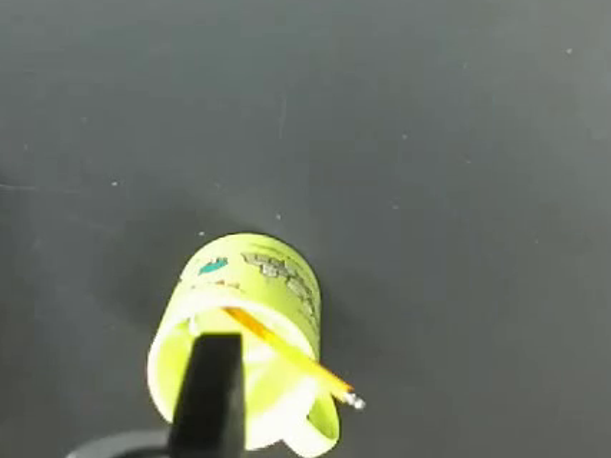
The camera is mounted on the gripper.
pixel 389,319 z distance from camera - 625 mm
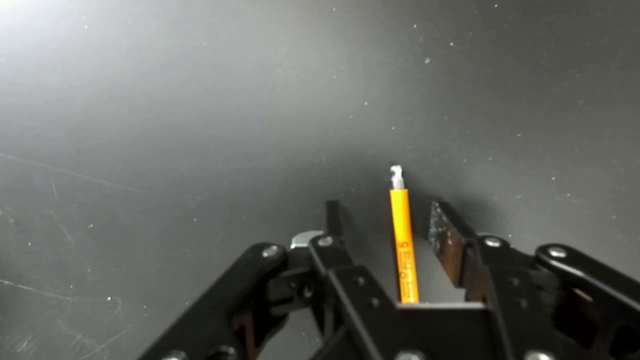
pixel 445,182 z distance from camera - 174 mm
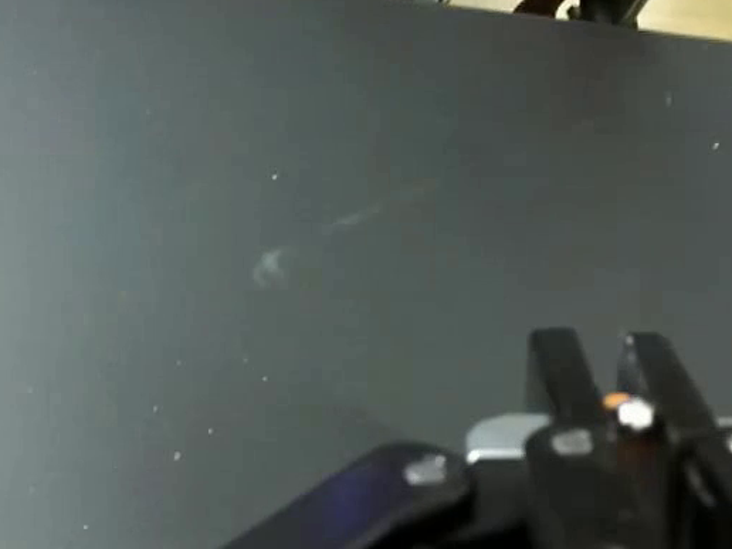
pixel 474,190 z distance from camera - 390 mm
